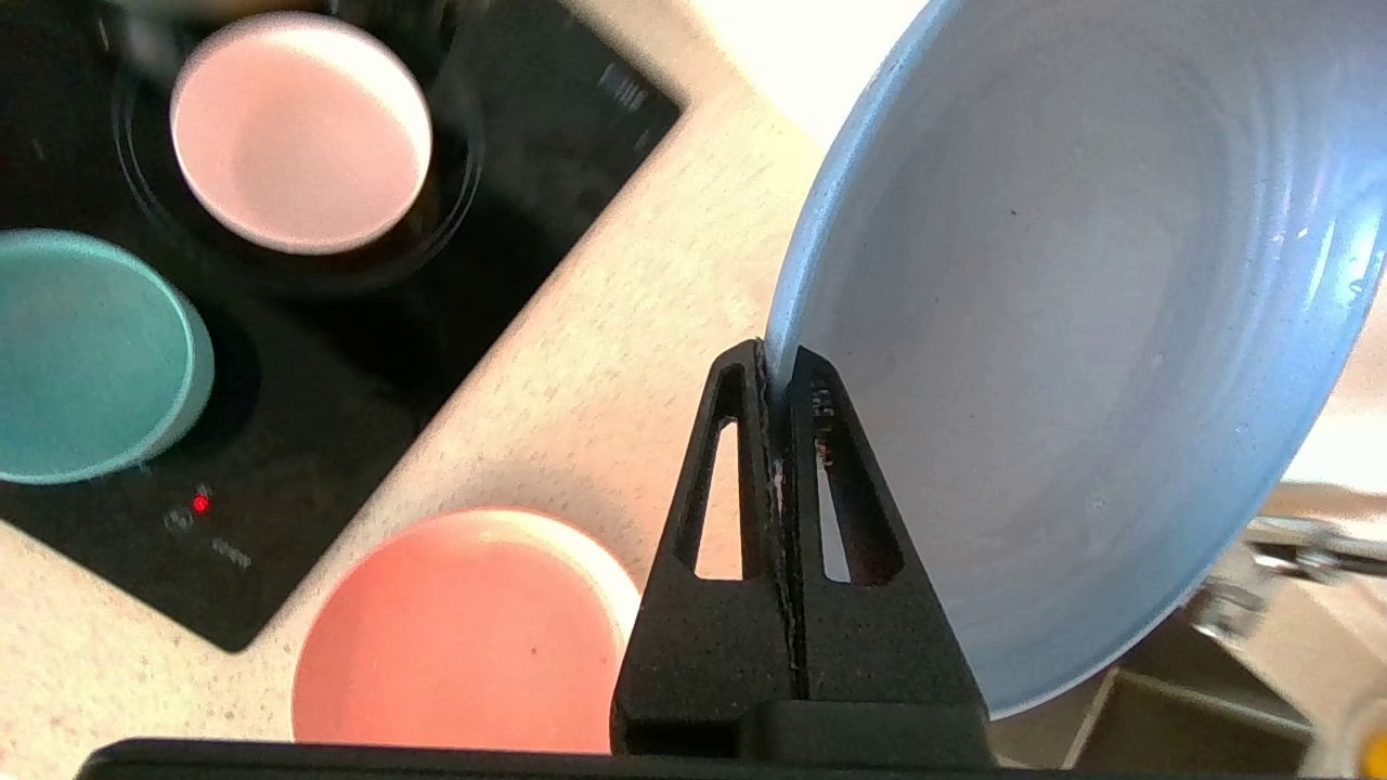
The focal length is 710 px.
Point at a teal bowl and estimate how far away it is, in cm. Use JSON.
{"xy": [92, 358], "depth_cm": 38.1}
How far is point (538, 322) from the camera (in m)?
0.463
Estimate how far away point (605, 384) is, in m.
0.472
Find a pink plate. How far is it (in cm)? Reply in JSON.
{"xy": [466, 634], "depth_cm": 42.1}
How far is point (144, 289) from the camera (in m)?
0.379
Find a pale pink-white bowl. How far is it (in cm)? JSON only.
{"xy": [301, 130], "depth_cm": 40.3}
